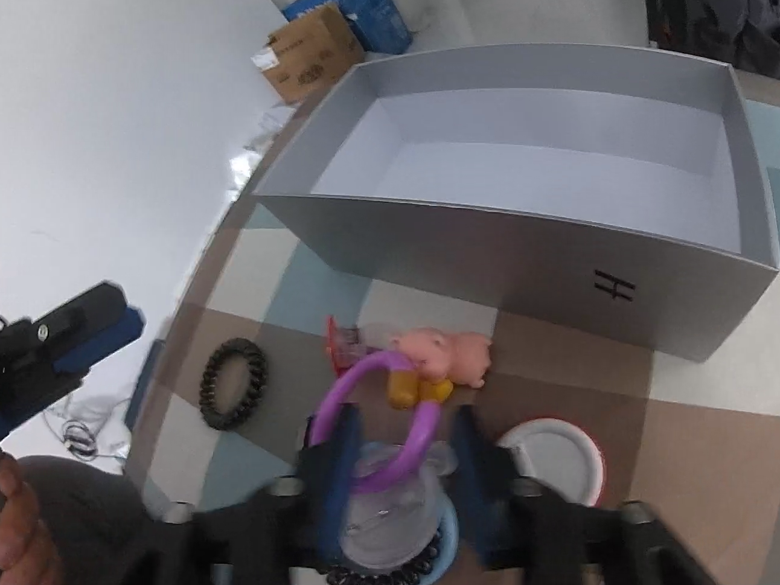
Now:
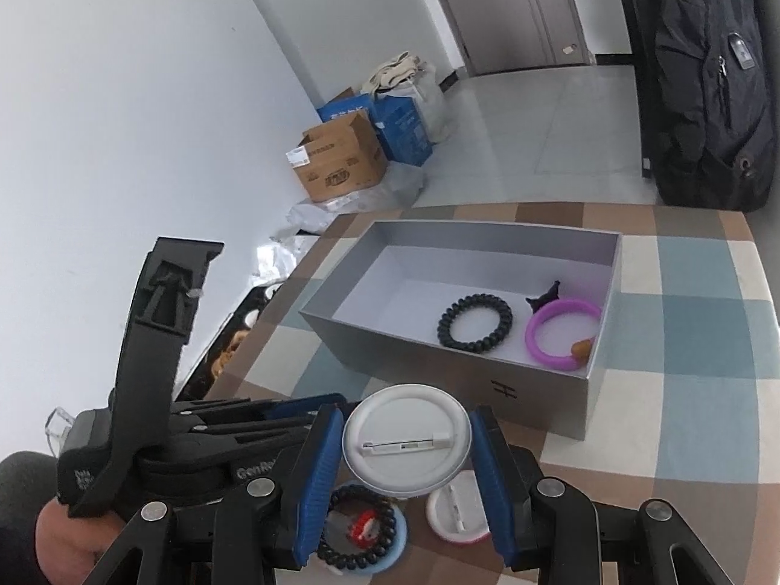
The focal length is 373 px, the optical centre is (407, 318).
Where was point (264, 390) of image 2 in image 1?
[232, 317]
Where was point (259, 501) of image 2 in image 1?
on the gripper
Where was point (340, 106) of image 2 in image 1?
[307, 3]
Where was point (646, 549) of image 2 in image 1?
on the gripper
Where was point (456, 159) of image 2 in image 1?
[440, 45]
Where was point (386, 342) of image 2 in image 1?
[396, 217]
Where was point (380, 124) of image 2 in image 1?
[353, 15]
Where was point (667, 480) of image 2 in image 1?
out of view
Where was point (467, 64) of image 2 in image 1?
out of view
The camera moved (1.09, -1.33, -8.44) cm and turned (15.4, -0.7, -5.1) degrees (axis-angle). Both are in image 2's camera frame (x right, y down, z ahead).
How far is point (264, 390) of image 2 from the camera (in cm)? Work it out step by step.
Match in image 1: (232, 317)
Lens distortion: too large to triangulate
Depth ~ 29.4 cm
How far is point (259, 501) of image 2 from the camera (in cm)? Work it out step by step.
Match in image 1: it moves with the camera, so can't triangulate
Depth ~ 6.9 cm
